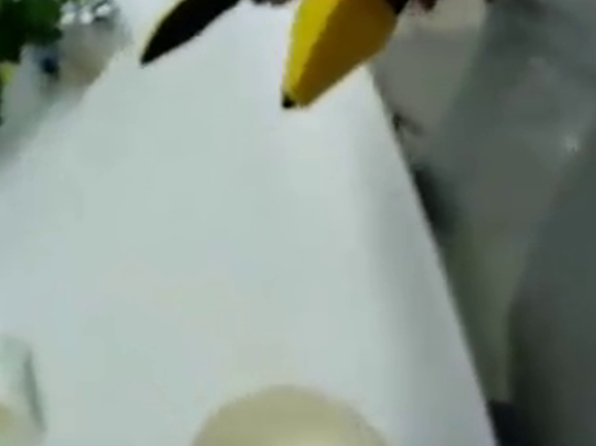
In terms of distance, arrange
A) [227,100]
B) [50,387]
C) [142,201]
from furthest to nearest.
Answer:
[227,100] → [142,201] → [50,387]

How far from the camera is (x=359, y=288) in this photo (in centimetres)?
26.2

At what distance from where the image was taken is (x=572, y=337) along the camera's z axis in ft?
0.588

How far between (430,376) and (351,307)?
0.220 feet

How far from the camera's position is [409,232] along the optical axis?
0.280 meters

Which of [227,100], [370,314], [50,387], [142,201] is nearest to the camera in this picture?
[370,314]

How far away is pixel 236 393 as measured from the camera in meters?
0.237

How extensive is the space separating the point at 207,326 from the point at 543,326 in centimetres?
21.6

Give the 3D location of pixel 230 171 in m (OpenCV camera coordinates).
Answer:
(-0.060, -0.047, 0.362)

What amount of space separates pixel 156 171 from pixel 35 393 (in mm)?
235

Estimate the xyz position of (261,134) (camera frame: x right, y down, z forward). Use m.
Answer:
(-0.036, -0.084, 0.384)

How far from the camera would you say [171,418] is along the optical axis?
23.6 centimetres

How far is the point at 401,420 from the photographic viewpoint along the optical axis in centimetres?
20.4

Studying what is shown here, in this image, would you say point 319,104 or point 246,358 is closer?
point 246,358

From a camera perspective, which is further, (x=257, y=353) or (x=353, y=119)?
(x=353, y=119)

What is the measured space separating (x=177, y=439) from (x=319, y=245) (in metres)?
0.164

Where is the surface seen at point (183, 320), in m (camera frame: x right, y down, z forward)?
(-0.084, 0.067, 0.279)

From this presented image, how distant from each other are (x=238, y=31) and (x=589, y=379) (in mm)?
601

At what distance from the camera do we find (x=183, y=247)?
0.320m

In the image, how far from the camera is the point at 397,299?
0.822 feet

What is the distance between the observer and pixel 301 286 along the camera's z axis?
0.273 m

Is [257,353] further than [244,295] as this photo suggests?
No

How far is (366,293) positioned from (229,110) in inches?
10.53
